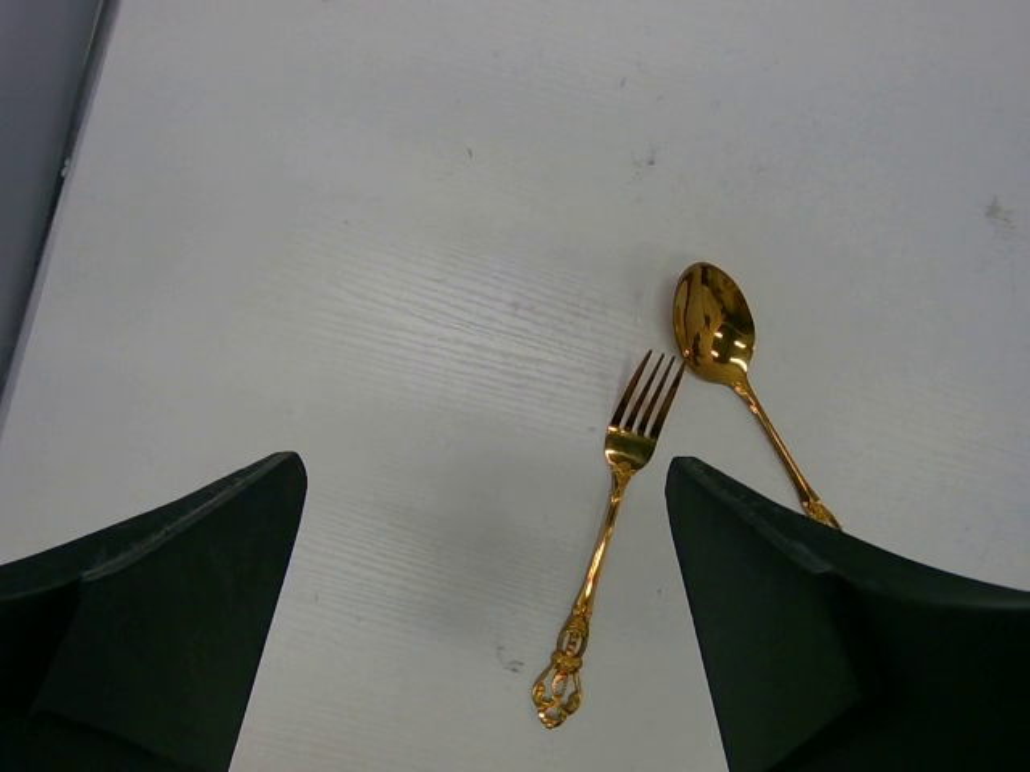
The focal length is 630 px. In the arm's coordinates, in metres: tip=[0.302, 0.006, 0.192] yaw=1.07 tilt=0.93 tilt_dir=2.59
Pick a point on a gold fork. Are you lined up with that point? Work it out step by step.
Gold fork: at (631, 441)
Where the gripper would land if it went straight down: (476, 444)
Offset right in the image ≈ 0.081 m
Offset up in the image ≈ 0.002 m
Image right, in the arm's axes = (cos(yaw), sin(yaw)) = (cos(1.07), sin(1.07)) = (0.480, 0.877)
Image up, in the arm's axes = (-sin(yaw), cos(yaw)) = (-0.877, 0.480)
Move = offset right * image right + offset up * image up = 0.081 * (0.480, 0.877) + 0.002 * (-0.877, 0.480) = (0.037, 0.072) m
Goal = tip + move = (0.302, 0.006) + (0.037, 0.072) = (0.339, 0.078) m
Distance to move = sqrt(0.037^2 + 0.072^2) = 0.081 m
Lined up (within 0.02 m)? 0.081 >= 0.02, so no
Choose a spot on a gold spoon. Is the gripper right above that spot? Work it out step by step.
Gold spoon: at (713, 322)
Where the gripper would land if it went straight down: (476, 444)
Offset right in the image ≈ 0.115 m
Offset up in the image ≈ 0.061 m
Image right, in the arm's axes = (cos(yaw), sin(yaw)) = (cos(1.07), sin(1.07)) = (0.480, 0.877)
Image up, in the arm's axes = (-sin(yaw), cos(yaw)) = (-0.877, 0.480)
Move = offset right * image right + offset up * image up = 0.115 * (0.480, 0.877) + 0.061 * (-0.877, 0.480) = (0.002, 0.130) m
Goal = tip + move = (0.302, 0.006) + (0.002, 0.130) = (0.304, 0.136) m
Distance to move = sqrt(0.002^2 + 0.130^2) = 0.130 m
Lined up (within 0.02 m)? 0.130 >= 0.02, so no
